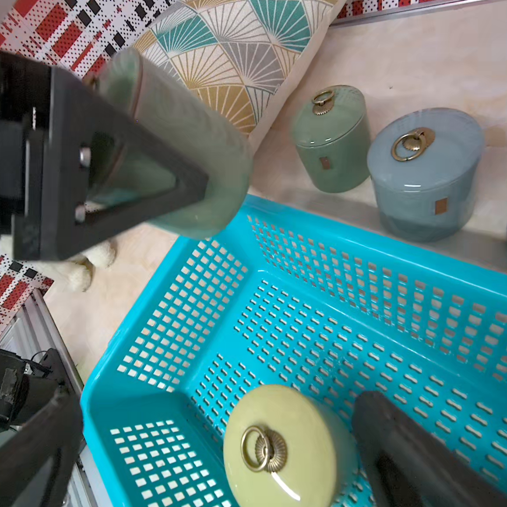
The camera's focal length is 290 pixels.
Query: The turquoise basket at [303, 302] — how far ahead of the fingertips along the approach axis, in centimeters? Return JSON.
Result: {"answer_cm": 20.7}
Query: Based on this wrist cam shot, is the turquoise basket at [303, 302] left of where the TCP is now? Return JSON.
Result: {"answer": false}
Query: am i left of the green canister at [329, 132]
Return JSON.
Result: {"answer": true}
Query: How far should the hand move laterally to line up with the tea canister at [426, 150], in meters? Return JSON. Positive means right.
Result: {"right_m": 0.167}
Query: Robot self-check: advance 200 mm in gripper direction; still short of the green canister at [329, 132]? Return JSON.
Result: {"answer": true}
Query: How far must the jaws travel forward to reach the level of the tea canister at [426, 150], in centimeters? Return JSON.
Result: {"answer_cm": 18.2}
